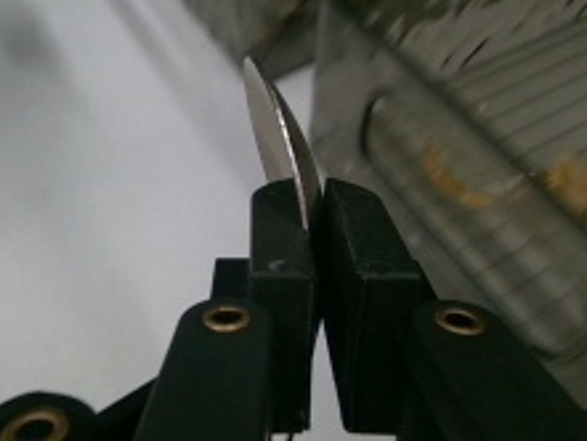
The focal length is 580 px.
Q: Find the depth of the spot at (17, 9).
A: Roughly 27.3 cm.
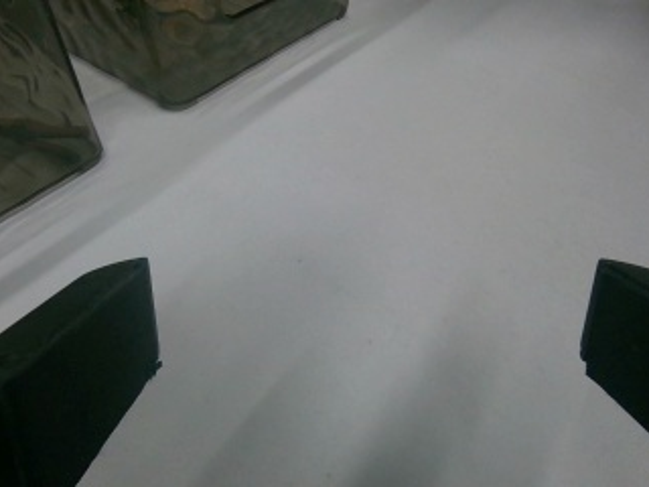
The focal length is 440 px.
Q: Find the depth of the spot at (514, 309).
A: Roughly 15.9 cm.
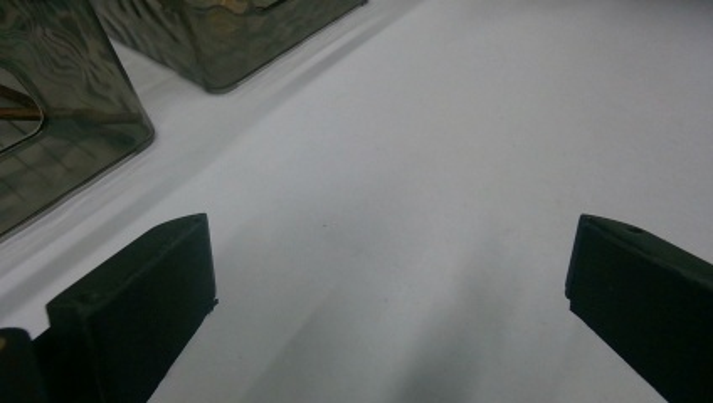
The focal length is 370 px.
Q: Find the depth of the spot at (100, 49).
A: Roughly 13.8 cm.
